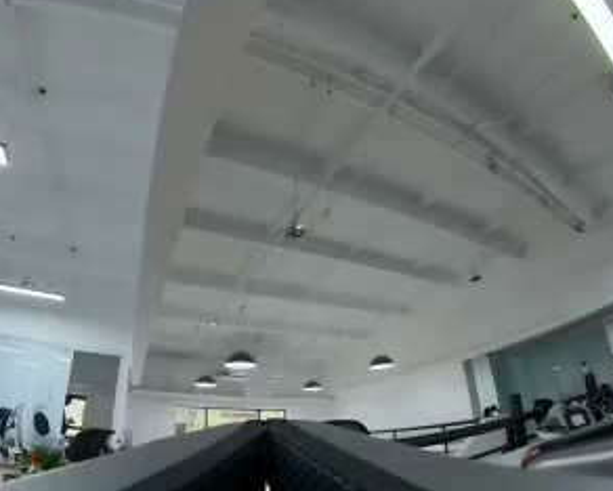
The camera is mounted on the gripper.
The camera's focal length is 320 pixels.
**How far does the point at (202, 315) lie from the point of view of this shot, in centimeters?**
614.6 centimeters

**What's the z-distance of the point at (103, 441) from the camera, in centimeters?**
112.4 centimeters

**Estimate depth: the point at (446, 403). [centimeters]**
589.3 centimeters

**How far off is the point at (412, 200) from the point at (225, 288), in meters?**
3.376 meters

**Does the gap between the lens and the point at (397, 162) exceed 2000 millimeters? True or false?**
true

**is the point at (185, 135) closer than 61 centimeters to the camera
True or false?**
false

